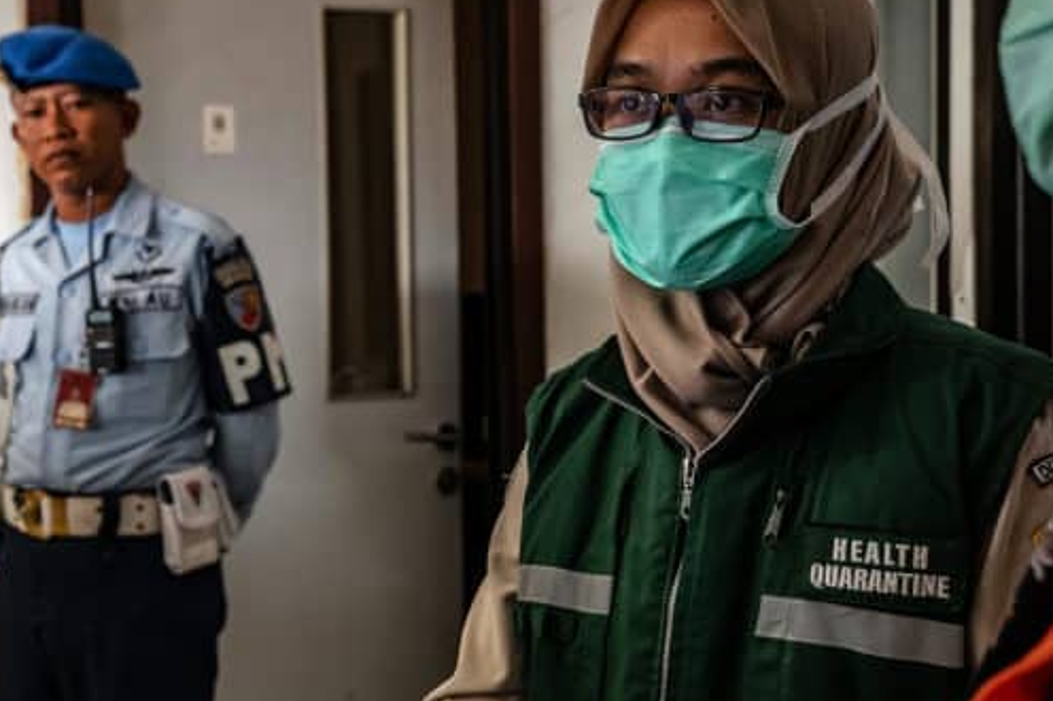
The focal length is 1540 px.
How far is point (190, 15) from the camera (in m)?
2.252
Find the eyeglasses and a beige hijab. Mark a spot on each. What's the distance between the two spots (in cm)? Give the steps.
Eyeglasses: at (684, 105), depth ≈ 119.1 cm
Beige hijab: at (833, 247), depth ≈ 116.0 cm
Difference across the image ≈ 15.2 cm
Depth difference = 119.1 - 116.0 = 3.1 cm
Total distance = √(difference across the image² + depth difference²) = √(15.2² + 3.1²) = 15.5 cm
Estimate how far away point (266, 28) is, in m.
2.286
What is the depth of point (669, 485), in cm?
113.5
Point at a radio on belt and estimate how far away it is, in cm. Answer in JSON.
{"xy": [102, 317], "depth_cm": 194.3}
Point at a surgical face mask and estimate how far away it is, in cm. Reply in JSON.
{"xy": [712, 198], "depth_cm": 118.2}
